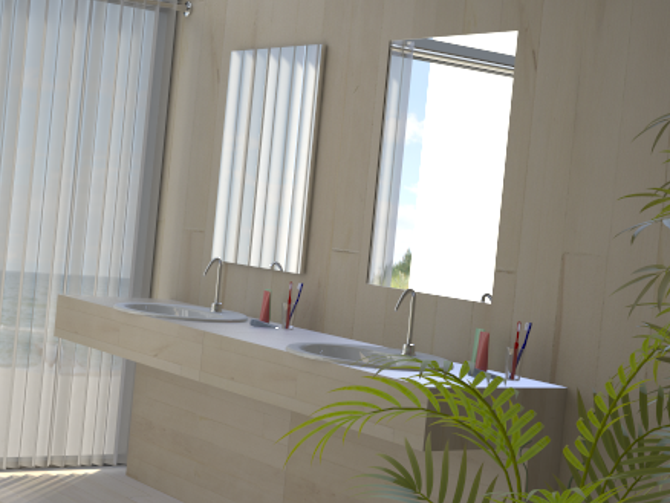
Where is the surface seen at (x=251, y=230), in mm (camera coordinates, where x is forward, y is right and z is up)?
(5391, -333, 86)

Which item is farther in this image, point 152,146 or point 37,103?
point 152,146

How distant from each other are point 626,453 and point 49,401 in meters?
3.70

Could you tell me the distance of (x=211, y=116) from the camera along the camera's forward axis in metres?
5.74

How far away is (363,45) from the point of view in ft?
16.1

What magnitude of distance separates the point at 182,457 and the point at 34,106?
5.15ft

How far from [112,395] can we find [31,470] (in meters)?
0.47

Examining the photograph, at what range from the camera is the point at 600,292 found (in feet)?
12.8

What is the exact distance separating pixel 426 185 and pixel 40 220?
6.08ft

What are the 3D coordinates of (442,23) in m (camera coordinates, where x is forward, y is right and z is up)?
(4.55, 0.36, 0.77)

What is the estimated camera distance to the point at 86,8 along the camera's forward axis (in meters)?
5.67

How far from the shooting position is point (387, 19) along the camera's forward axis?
4797mm

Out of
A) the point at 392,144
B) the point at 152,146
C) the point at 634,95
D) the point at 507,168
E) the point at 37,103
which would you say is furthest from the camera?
the point at 152,146

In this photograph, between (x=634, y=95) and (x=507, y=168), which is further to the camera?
(x=507, y=168)

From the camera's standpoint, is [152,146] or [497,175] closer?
[497,175]

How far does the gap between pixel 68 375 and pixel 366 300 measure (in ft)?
5.31

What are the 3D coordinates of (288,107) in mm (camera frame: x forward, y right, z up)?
(5233, -181, 557)

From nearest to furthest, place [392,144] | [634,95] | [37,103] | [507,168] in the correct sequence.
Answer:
[634,95] < [507,168] < [392,144] < [37,103]

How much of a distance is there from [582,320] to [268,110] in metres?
1.86

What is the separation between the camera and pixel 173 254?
5935 mm

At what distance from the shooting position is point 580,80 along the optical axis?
4024 millimetres

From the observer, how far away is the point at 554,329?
13.3 feet

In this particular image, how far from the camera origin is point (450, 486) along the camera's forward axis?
4177 mm
